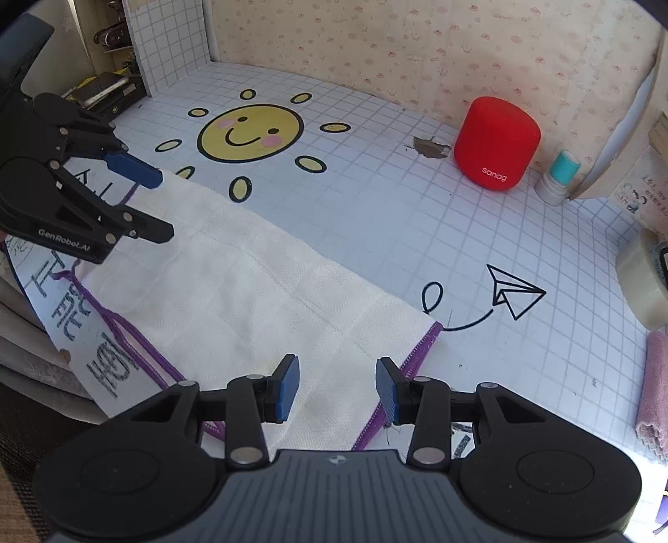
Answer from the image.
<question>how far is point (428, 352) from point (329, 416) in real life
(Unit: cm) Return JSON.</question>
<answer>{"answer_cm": 7.7}</answer>
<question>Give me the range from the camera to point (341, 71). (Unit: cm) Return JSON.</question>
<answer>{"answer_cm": 34.2}</answer>
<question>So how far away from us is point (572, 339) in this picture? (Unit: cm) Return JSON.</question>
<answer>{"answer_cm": 20.6}</answer>
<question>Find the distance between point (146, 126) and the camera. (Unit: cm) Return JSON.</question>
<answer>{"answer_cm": 30.7}</answer>
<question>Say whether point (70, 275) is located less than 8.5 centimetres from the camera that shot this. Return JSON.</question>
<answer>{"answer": false}</answer>
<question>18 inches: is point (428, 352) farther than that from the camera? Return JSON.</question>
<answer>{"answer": false}</answer>
